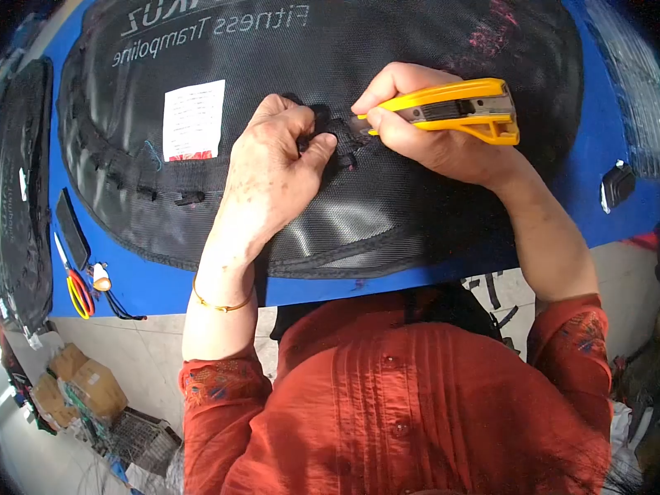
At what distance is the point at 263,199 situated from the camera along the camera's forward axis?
16.9 cm

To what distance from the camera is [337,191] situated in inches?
9.53

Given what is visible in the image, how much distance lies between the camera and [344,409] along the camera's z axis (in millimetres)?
169

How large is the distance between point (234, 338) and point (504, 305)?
3.952ft

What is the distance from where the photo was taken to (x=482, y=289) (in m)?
0.98

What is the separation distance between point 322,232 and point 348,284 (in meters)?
0.06

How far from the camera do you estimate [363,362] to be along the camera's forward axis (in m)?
0.20

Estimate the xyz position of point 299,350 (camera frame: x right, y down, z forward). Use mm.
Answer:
(-43, 148, 340)

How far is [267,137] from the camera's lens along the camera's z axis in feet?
0.54

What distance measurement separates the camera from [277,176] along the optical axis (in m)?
0.17

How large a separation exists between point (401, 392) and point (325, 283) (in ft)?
0.47

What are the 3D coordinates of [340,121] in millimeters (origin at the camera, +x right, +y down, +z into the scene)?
(10, -121, 221)

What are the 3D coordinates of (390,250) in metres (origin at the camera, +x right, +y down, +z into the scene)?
(0.064, 0.003, 0.262)

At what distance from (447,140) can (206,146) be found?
9.06 inches

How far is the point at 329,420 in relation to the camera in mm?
164

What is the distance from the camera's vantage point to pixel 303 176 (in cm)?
18.0
